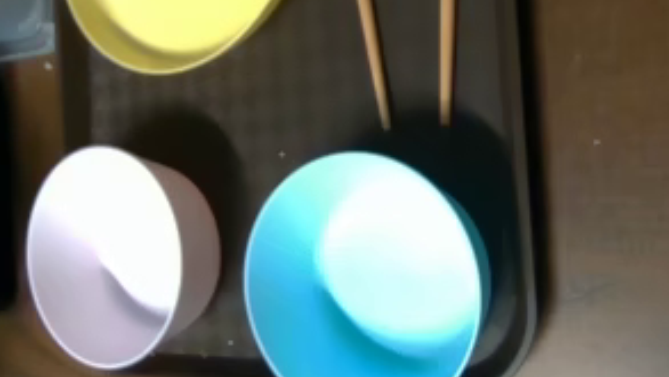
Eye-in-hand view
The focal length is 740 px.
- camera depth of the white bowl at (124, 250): 445 mm
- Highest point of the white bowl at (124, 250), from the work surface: 45 mm
